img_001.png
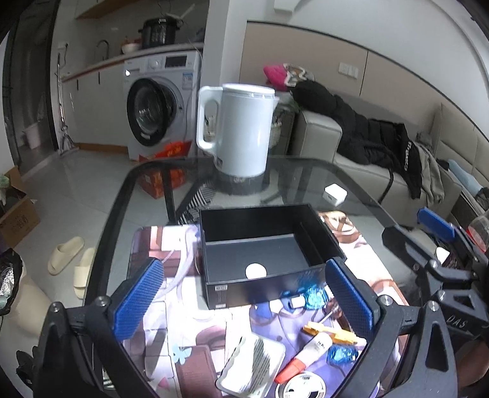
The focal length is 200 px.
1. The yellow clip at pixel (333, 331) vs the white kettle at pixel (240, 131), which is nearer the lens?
The yellow clip.
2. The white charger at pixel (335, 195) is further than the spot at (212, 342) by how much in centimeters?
Roughly 25.9 cm.
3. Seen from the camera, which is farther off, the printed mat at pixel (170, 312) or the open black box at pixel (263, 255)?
The open black box is the farther one.
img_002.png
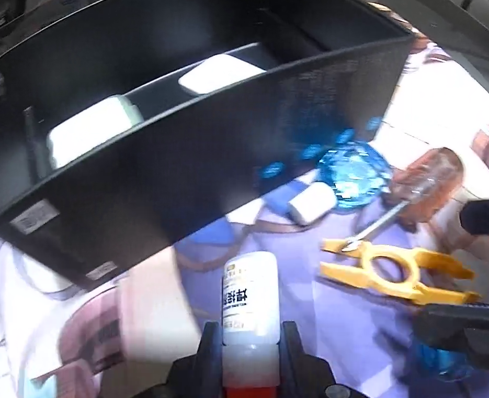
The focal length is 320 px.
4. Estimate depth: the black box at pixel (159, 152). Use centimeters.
Close to 9.6 cm.
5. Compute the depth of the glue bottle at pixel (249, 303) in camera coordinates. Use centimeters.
It's 11.2 cm away.
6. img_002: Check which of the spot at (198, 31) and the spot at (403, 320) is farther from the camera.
The spot at (198, 31) sits farther back.
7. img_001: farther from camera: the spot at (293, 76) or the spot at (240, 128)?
The spot at (293, 76), by depth.
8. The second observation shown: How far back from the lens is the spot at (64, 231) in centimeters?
Close to 9.5 cm.
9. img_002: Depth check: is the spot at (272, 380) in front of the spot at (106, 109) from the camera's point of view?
Yes
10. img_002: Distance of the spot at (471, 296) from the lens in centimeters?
The spot at (471, 296) sits about 11.3 cm away.
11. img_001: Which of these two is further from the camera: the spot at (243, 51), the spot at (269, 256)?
The spot at (243, 51) is further away.
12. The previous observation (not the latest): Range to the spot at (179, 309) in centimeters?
Its depth is about 21.0 cm.
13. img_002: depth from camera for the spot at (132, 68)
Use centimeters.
18.0 cm, roughly.
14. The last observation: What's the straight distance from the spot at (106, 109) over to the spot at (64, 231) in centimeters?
Best guess: 9.4 cm.
